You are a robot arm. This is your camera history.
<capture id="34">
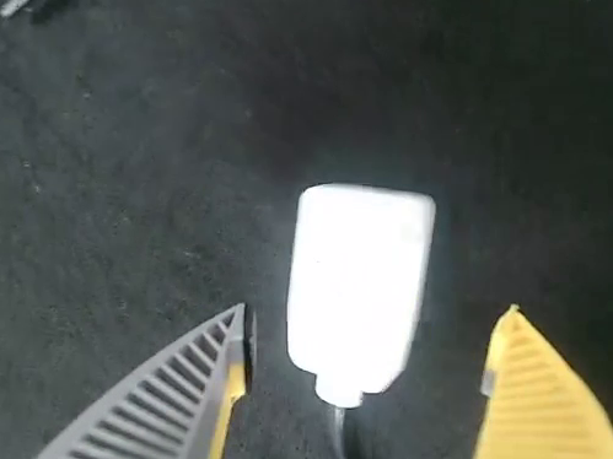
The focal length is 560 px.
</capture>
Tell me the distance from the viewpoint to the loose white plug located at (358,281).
Roughly 12.4 cm
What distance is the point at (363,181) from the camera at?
Roughly 15.5 cm
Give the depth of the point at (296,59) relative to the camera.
Roughly 15.0 cm
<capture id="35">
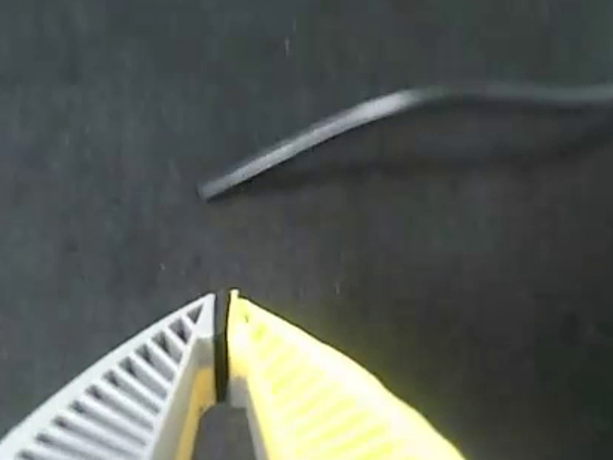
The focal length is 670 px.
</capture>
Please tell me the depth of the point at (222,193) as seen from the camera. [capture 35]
Roughly 17.6 cm
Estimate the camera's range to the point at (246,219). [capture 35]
Roughly 17.4 cm
